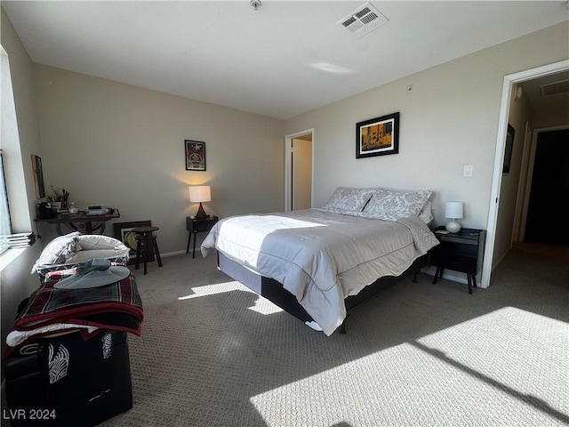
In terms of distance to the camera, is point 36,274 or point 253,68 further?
point 253,68

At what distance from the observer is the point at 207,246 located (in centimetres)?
289

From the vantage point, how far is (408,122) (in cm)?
316

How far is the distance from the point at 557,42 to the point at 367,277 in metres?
2.70

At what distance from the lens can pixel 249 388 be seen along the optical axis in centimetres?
136

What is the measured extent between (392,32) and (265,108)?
263cm

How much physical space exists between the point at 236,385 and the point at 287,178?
429cm

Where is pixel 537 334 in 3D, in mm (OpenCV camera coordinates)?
(1926, 917, 1813)

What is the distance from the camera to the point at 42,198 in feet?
8.63

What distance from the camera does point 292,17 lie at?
79.1 inches

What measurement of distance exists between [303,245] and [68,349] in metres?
1.34

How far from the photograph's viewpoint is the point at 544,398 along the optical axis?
4.19 ft

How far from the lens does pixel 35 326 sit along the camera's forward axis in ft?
3.19

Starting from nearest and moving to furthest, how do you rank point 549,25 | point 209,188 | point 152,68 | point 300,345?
point 300,345
point 549,25
point 152,68
point 209,188

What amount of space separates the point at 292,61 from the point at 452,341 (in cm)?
307

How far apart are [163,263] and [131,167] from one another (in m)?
1.48

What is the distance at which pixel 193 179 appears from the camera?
13.4ft

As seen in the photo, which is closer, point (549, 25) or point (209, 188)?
point (549, 25)

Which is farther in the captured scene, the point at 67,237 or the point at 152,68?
the point at 152,68

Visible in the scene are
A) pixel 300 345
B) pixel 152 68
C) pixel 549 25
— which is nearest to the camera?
pixel 300 345

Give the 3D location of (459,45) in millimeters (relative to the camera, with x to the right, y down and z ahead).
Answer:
(1798, -1725, 2451)

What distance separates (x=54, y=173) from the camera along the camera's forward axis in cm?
299

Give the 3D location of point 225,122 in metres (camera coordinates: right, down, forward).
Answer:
(-1.08, -1.66, 4.33)
